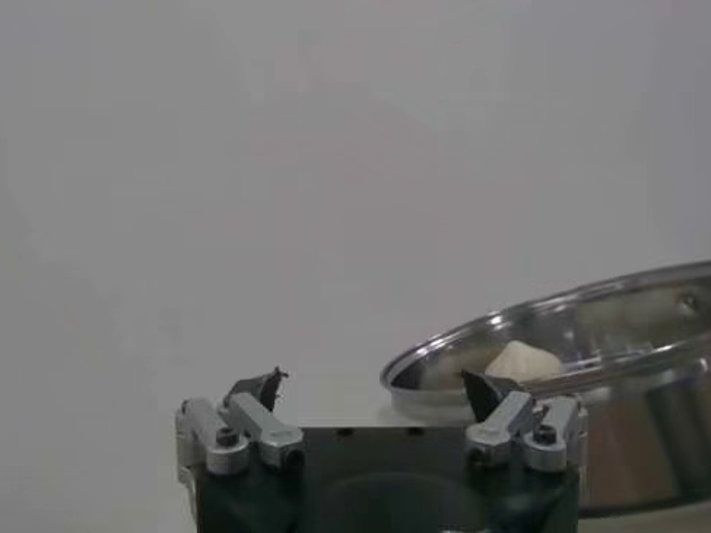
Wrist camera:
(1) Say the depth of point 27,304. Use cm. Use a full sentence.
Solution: Point 27,304 lies at roughly 58.6 cm from the camera.
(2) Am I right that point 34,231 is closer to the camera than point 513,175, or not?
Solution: yes
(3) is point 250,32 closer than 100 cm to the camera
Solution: yes
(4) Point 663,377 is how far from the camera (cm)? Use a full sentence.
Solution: From the viewpoint of this photo, point 663,377 is 22.6 cm away.
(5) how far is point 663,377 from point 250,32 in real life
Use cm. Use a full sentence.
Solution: distance from point 250,32 to point 663,377 is roughly 61.3 cm
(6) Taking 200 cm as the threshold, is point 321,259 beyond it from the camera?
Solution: no
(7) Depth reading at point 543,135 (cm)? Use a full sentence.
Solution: From the lens, point 543,135 is about 69.9 cm away.
